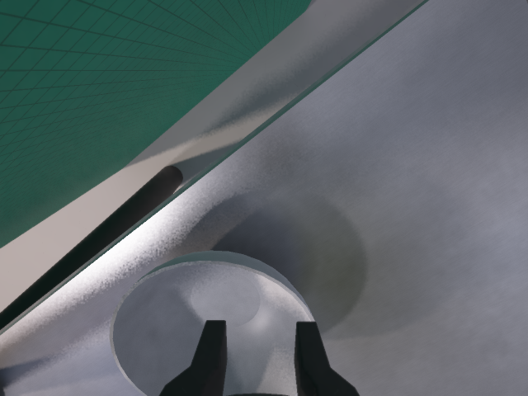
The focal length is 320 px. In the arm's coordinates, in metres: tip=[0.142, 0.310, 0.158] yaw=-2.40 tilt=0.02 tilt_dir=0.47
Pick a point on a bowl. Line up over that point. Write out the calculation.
Bowl: at (200, 294)
Where the gripper would land: (267, 198)
Offset right in the picture ≈ -0.070 m
Offset up in the picture ≈ -0.111 m
Picture right, in the arm's axes = (cos(yaw), sin(yaw)) = (cos(-2.40), sin(-2.40)) = (-0.737, -0.675)
Picture up, in the arm's axes = (-sin(yaw), cos(yaw)) = (0.675, -0.737)
Move = offset right × picture right + offset up × picture up = -0.070 × (-0.737, -0.675) + (-0.111) × (0.675, -0.737) = (-0.023, 0.129) m
New position = tip + move = (0.142, 0.310) + (-0.023, 0.129) = (0.119, 0.439) m
Distance to move = √((-0.023)² + 0.129²) = 0.131 m
Already lined up (within 0.02 m)? 0.131 ≥ 0.02, so no
